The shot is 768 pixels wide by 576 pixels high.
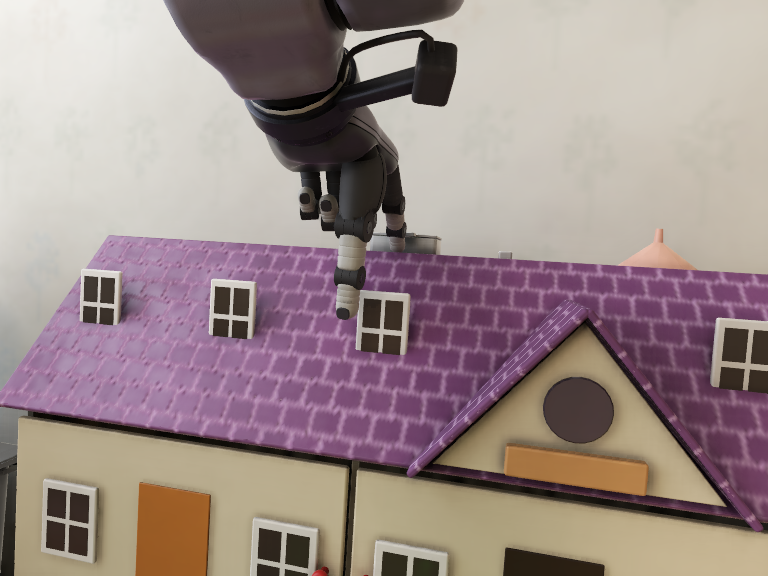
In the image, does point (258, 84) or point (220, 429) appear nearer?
point (258, 84)

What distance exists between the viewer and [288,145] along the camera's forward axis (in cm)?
30.6

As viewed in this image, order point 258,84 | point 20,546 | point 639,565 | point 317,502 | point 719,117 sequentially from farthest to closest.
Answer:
point 719,117
point 20,546
point 317,502
point 639,565
point 258,84

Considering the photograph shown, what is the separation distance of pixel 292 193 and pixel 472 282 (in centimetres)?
28.0

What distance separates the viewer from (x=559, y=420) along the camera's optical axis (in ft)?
1.016

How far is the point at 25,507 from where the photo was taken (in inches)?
16.42

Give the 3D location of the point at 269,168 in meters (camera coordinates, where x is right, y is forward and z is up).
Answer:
(-0.136, 0.613, 0.141)

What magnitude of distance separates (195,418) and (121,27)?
53.8cm

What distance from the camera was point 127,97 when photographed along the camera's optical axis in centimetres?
65.2

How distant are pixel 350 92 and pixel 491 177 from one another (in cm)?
31.8

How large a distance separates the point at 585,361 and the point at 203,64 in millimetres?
561

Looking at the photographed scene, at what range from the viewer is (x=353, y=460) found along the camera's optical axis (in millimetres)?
363

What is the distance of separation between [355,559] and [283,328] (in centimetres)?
17.7

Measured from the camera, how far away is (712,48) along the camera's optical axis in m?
0.506

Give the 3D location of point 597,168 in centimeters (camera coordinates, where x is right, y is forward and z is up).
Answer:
(22.0, 53.3, 12.3)

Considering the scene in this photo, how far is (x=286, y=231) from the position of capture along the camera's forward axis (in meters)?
0.611

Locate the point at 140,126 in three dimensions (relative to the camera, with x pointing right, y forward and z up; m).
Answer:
(-0.305, 0.649, 0.202)

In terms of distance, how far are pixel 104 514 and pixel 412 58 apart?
523mm

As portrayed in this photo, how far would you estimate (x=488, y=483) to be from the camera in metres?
0.512

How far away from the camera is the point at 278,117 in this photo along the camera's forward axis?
0.274m

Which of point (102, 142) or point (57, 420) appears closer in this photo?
point (57, 420)

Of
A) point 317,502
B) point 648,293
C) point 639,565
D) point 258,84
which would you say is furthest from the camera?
point 648,293

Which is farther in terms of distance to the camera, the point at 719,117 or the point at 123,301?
the point at 719,117
